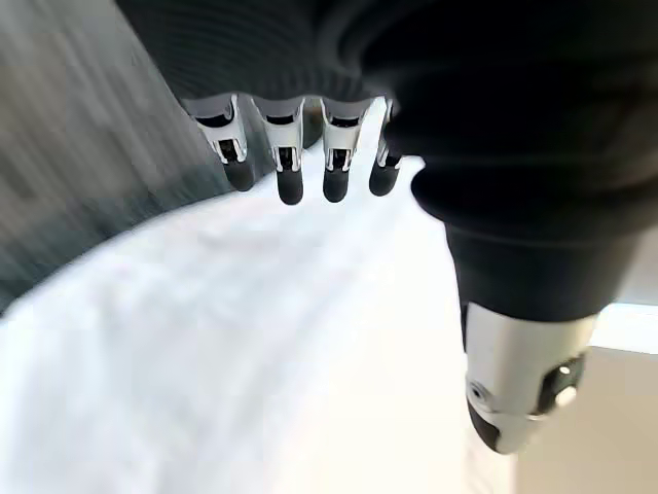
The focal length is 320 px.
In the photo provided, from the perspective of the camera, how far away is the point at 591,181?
5.0 cm

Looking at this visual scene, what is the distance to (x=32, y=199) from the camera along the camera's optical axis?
59.0 centimetres

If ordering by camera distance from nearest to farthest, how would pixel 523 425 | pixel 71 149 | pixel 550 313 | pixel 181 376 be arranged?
pixel 550 313 < pixel 523 425 < pixel 181 376 < pixel 71 149

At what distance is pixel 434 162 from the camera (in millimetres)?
61

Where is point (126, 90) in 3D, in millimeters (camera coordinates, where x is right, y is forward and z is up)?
(-427, 660, 359)

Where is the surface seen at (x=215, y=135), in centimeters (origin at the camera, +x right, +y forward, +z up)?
(-4.8, 12.9, 5.2)

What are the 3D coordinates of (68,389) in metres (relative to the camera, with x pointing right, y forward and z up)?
(-0.214, 0.257, -0.099)

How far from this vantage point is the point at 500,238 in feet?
0.195

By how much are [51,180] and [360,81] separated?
77.1 cm

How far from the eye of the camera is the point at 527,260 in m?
0.061

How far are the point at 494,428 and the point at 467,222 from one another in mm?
65

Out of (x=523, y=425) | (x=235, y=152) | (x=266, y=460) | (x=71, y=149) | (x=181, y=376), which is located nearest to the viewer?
(x=523, y=425)

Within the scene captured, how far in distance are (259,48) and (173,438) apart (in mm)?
272

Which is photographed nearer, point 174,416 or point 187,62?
point 187,62

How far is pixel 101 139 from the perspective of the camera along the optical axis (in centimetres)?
64.4

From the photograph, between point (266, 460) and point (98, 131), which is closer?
point (266, 460)

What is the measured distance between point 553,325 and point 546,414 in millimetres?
31

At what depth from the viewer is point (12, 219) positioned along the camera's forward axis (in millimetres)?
574

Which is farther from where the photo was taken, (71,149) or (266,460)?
(71,149)

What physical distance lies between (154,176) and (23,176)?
21.6 centimetres

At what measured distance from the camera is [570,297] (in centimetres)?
6.2

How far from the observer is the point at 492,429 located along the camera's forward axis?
0.300ft
